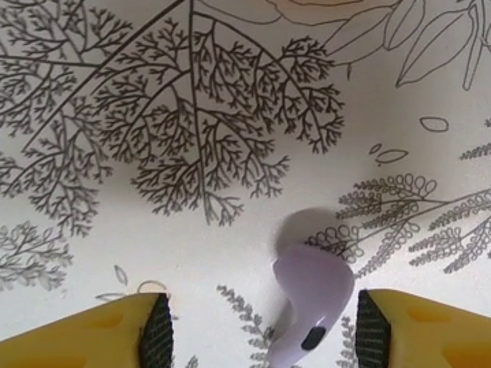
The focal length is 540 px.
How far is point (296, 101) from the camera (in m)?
0.10
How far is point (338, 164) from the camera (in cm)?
10.7
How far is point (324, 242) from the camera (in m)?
0.11
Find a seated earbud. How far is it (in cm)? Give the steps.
Position in the image: (316, 279)
Edge pixels: (309, 352), (315, 248)
Apparent size = √((315 − 309)² + (352 − 248)²) = 104 px
True size ≈ 2.3 cm
Distance = focal length × true size / apparent size = 540 × 2.3 / 104 = 11.9 cm
